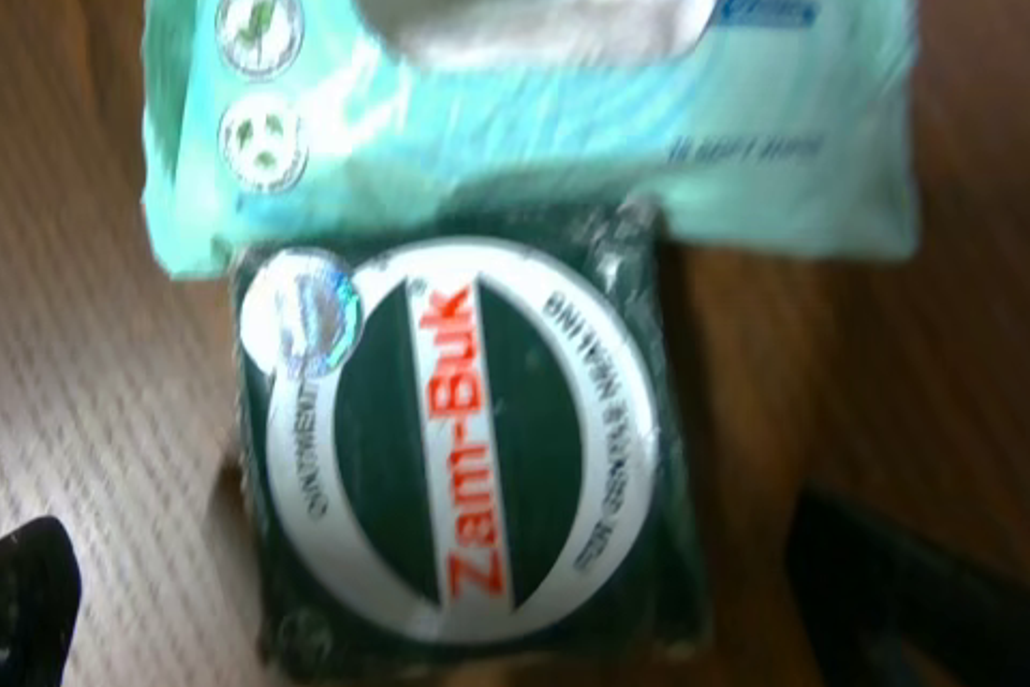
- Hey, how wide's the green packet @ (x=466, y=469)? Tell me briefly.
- Measured across, the green packet @ (x=466, y=469) comes to 6.1 cm.
